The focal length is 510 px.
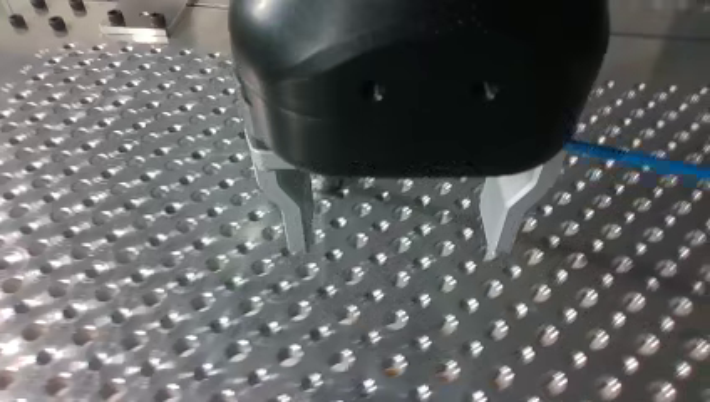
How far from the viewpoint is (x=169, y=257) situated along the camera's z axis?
0.746ft

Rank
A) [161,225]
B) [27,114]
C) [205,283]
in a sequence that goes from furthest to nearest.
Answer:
[27,114] > [161,225] > [205,283]

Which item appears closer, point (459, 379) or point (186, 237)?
point (459, 379)

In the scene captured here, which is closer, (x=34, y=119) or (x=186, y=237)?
(x=186, y=237)

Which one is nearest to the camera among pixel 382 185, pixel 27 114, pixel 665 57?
pixel 382 185

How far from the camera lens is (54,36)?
0.354 metres

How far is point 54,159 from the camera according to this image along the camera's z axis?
0.886 feet

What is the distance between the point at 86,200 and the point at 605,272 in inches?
9.73

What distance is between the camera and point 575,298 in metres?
0.219

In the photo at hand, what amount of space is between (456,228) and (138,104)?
0.658ft

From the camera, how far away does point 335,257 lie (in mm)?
231

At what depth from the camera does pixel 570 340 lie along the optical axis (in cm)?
20.5

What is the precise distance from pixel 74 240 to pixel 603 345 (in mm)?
232

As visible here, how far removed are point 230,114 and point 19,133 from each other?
0.375 feet

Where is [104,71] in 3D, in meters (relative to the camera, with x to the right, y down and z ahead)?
(-0.163, -0.093, 0.325)

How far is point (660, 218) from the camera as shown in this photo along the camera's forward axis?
25.3cm

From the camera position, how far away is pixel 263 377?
19.1cm

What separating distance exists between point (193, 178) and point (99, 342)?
3.75 inches

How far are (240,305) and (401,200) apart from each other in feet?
0.311

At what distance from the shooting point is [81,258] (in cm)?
22.7

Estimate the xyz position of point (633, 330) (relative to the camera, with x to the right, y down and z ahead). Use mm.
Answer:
(112, 47, 210)

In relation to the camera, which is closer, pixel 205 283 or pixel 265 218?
pixel 205 283

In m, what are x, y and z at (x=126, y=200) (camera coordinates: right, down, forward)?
(-0.114, -0.008, 0.249)
